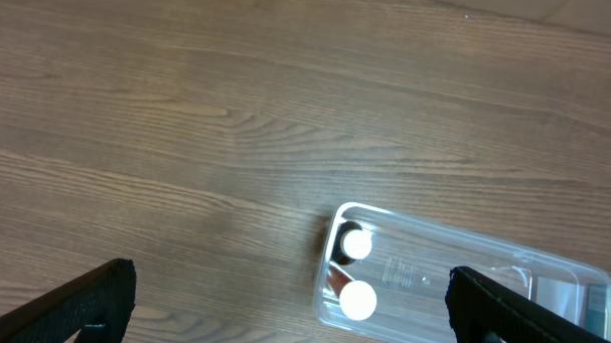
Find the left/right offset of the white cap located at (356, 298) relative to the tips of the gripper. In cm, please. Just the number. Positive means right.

+6.2

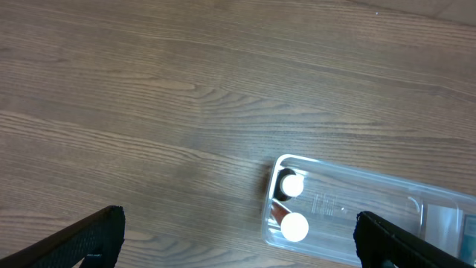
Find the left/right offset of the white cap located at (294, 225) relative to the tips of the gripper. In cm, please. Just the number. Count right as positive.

+6.9

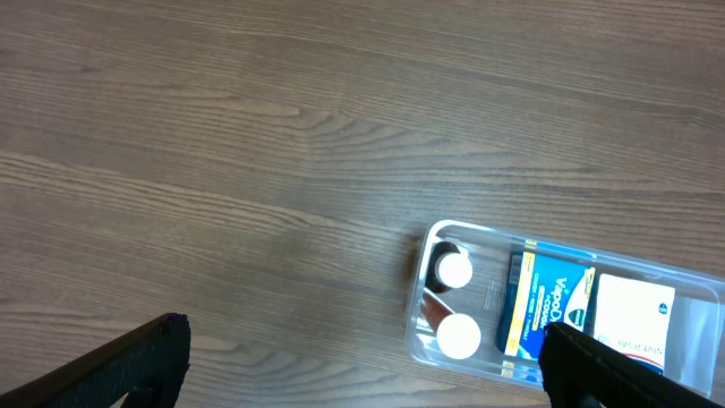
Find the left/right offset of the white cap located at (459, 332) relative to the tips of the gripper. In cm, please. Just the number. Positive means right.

+7.4

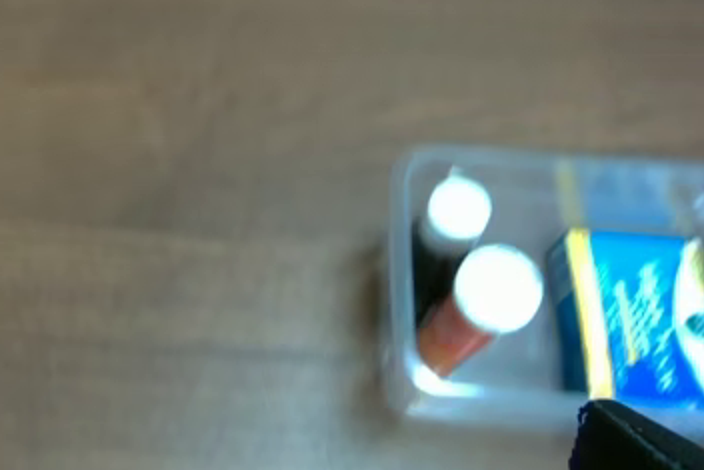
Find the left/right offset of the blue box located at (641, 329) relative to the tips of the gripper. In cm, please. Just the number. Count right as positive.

+21.5

